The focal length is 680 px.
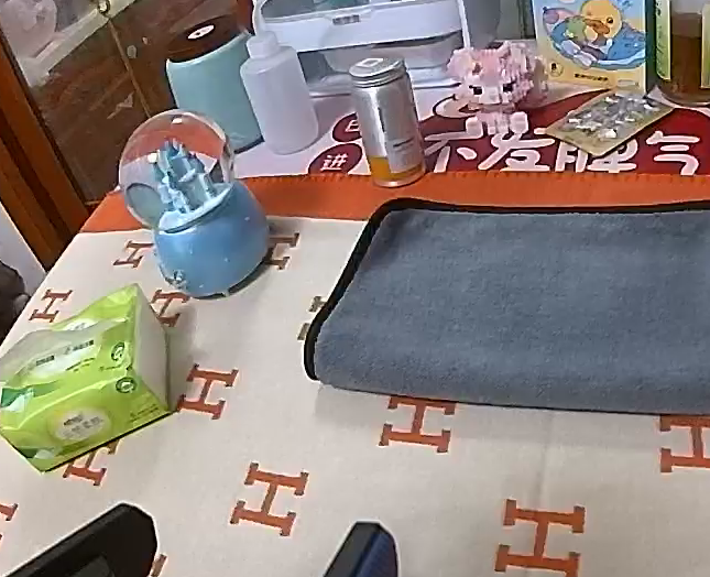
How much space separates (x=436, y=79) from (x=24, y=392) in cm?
52.1

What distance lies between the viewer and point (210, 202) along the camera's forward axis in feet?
1.768

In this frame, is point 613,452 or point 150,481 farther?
point 150,481

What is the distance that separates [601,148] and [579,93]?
11.1 cm

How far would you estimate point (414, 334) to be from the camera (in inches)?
17.65

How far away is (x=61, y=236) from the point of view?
149.3 centimetres

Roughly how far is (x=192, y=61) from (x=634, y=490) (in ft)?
1.961

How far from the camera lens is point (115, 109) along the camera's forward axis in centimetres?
136.3

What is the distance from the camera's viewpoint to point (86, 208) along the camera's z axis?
1426mm

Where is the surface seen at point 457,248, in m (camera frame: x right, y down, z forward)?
(0.077, -0.030, 0.508)

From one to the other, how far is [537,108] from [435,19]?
14.4cm

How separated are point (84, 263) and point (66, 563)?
62.4 centimetres

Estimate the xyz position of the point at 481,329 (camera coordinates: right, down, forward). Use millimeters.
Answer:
(83, 27, 439)

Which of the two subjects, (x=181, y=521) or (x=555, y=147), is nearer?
(x=181, y=521)

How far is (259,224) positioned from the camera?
0.567 metres

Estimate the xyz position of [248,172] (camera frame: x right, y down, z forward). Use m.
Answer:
(-0.118, -0.123, 0.714)

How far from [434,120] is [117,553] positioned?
607mm

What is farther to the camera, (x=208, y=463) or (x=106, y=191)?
(x=106, y=191)

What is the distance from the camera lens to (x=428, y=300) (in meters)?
0.476

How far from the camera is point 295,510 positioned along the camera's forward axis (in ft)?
1.317

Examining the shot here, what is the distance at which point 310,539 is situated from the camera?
0.384m

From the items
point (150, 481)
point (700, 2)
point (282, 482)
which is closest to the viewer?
point (282, 482)

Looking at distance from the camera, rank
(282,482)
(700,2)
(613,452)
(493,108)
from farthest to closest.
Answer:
(493,108), (700,2), (282,482), (613,452)
